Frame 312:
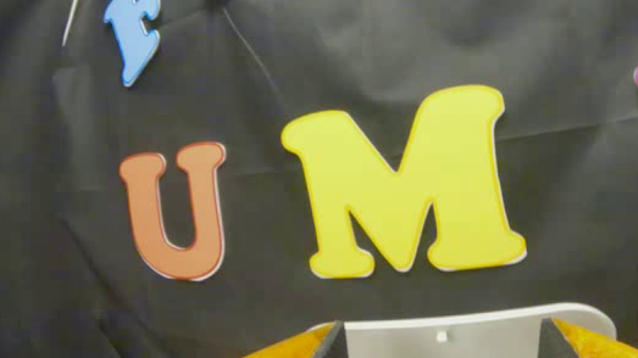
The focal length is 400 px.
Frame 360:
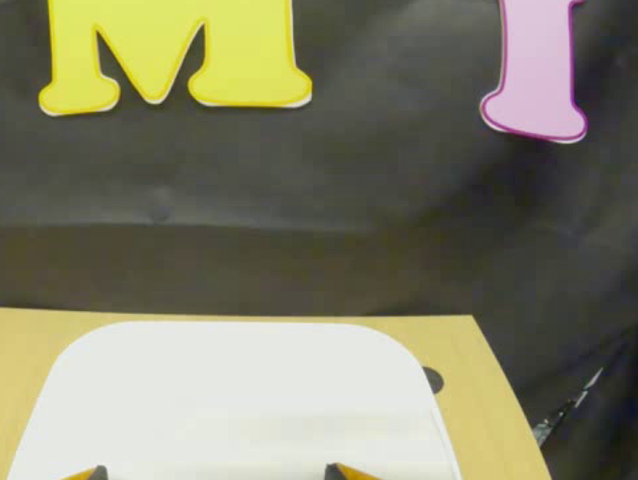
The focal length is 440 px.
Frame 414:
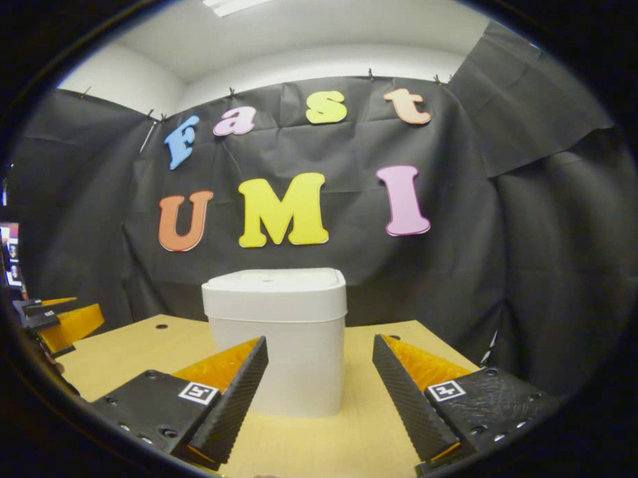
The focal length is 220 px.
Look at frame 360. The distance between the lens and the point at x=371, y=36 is 465 mm.
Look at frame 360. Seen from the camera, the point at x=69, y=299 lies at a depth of 601 mm.
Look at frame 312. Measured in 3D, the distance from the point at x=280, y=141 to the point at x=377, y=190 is 192 mm.
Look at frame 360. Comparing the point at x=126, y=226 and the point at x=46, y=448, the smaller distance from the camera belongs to the point at x=46, y=448.
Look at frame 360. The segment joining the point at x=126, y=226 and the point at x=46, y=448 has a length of 449 mm.
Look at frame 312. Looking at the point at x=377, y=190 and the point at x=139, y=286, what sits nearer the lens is the point at x=377, y=190.
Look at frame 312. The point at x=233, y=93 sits 696 mm from the camera.
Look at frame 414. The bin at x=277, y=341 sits 246 mm from the camera.
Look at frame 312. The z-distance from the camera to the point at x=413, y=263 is 576 mm.
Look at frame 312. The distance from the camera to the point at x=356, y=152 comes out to 593 mm.
